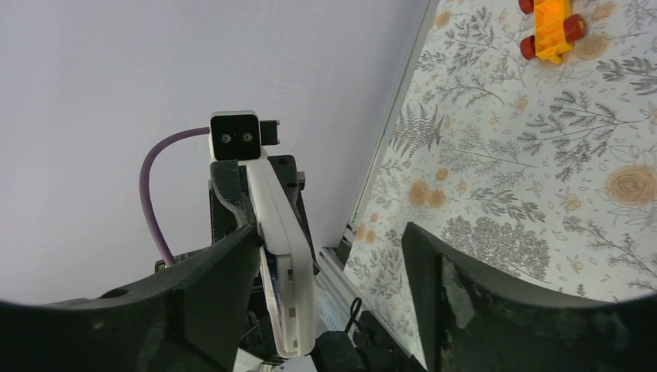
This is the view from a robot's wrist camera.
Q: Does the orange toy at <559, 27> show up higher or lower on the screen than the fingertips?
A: higher
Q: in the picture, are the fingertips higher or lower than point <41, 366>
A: higher
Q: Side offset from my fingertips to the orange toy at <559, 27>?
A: 26.0 centimetres right
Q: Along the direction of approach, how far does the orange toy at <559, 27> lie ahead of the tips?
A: about 30.1 centimetres
